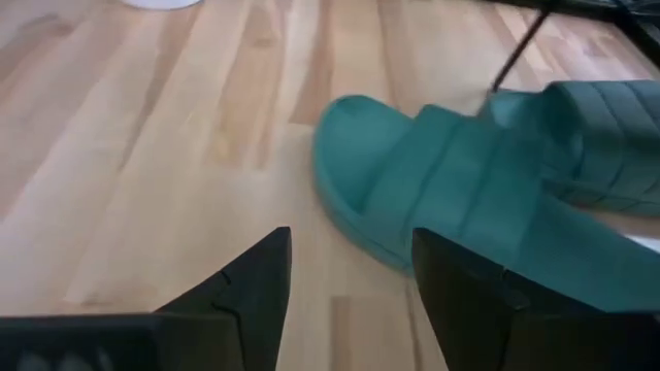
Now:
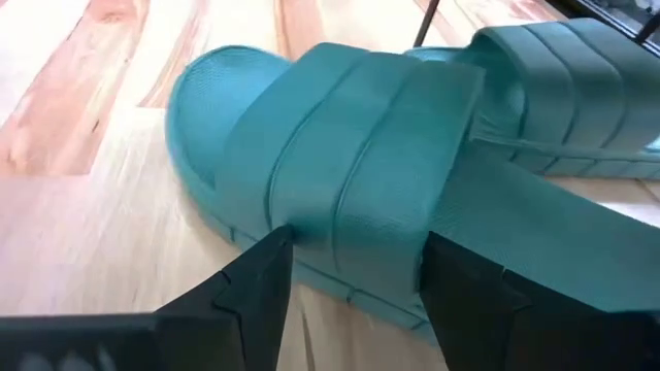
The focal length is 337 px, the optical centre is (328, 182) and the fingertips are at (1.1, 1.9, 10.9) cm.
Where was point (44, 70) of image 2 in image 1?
[225, 88]
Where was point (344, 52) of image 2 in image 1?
[446, 117]
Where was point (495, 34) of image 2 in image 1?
[565, 89]
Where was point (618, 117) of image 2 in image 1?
[657, 173]
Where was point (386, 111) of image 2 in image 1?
[482, 174]
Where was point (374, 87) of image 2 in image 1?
[472, 153]
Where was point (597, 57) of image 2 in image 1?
[650, 121]
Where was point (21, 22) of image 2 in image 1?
[204, 47]
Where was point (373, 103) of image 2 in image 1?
[473, 166]
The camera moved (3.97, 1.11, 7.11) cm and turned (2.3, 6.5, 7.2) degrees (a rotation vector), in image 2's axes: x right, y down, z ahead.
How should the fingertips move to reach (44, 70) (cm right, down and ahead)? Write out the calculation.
In image 1: (225, 88)
Lens distortion: small
Corrected for the turn = (225, 88) rotated by (-2.3, -6.5, -7.2) degrees = (172, 115)
Parallax in x = 172 - 44 = 128 px
Pixels from centre = 172 - 328 = -156 px
Depth = (focal length · move right - pixels from centre · move ahead) / parallax = (337 · 3.97 - (-156) · 7.11) / 128 = (1337.89 - (-1109.16)) / 128 = 2447.05 / 128 = 19.1 cm
Right of the camera ≈ -16.3 cm
Down from the camera ≈ -6.4 cm
Offset = (right, down, depth) - fingertips = (-16.3, -6.4, 19.1) - (1.1, 1.9, 10.9) = (-17.4, -8.3, 8.2) cm
Is that point where the fingertips would close? no
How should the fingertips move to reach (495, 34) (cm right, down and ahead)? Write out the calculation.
In image 1: (565, 89)
Lens distortion: small
Corrected for the turn = (565, 89) rotated by (-2.3, -6.5, -7.2) degrees = (498, 85)
Parallax in y = 85 - 34 = 51 px
Pixels from centre = 85 - 182 = -97 px
Depth = (focal length · move down - pixels from centre · move ahead) / parallax = (337 · 1.11 - (-97) · 7.11) / 51 = (374.07 - (-689.67)) / 51 = 1063.74 / 51 = 20.9 cm
Right of the camera ≈ 10.4 cm
Down from the camera ≈ -9.3 cm
Offset = (right, down, depth) - fingertips = (10.4, -9.3, 20.9) - (1.1, 1.9, 10.9) = (9.3, -11.2, 10.0) cm
Is that point where the fingertips would close? no
